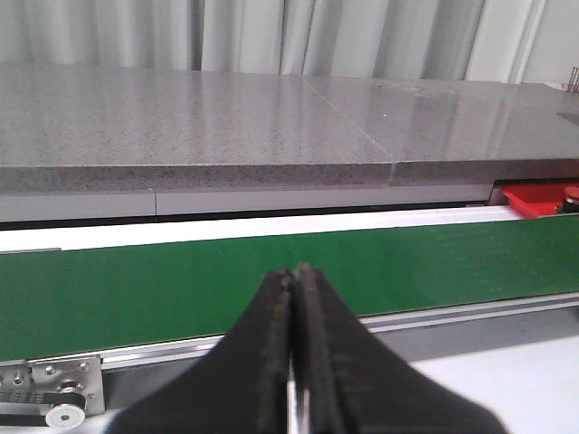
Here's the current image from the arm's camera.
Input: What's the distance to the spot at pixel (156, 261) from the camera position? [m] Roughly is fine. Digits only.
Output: 0.47
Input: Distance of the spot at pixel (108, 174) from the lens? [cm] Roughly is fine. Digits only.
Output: 62
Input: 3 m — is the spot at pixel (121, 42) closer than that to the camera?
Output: Yes
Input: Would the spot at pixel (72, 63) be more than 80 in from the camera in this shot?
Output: No
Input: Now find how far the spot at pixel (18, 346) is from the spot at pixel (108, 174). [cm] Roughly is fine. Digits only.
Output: 30
